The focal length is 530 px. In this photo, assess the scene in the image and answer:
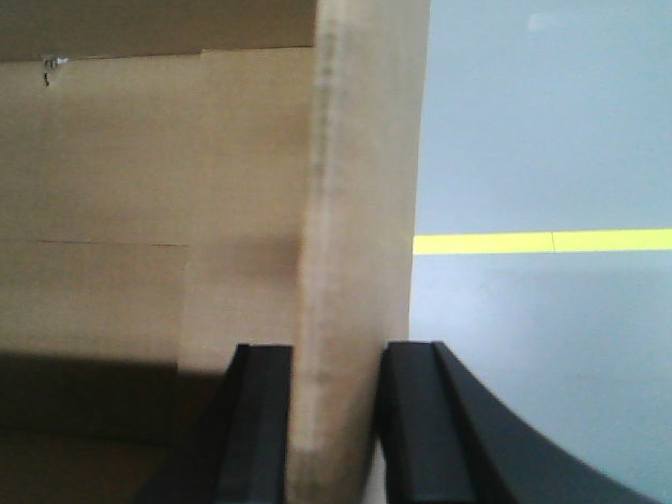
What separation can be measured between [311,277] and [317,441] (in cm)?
2.2

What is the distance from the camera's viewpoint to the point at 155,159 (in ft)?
1.119

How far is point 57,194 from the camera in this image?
0.364m

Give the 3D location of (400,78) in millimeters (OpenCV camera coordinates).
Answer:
(14, -39, 118)

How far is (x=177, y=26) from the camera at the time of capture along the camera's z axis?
29.5 cm

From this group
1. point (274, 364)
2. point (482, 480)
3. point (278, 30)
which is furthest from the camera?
point (278, 30)

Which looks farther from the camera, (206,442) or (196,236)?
(196,236)

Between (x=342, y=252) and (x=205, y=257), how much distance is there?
270mm

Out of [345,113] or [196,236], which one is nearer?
[345,113]

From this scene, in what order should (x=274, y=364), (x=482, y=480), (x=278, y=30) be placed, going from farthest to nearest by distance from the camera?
(x=278, y=30) → (x=274, y=364) → (x=482, y=480)

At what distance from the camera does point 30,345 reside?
0.356 m

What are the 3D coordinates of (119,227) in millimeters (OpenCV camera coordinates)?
(-143, -16, 352)

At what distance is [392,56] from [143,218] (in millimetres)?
275

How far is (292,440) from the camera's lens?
0.073m

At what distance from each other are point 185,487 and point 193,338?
27.0cm

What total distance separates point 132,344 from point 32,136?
16.8cm

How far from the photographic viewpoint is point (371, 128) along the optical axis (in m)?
0.089

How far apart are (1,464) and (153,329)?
0.108 metres

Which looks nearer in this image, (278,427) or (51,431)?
(278,427)

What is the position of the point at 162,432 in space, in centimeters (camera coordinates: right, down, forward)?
(-10.7, 11.2, 33.4)

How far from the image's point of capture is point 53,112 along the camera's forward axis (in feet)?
1.212

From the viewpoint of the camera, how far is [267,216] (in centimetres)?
32.8

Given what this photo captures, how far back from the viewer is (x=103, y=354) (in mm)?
340
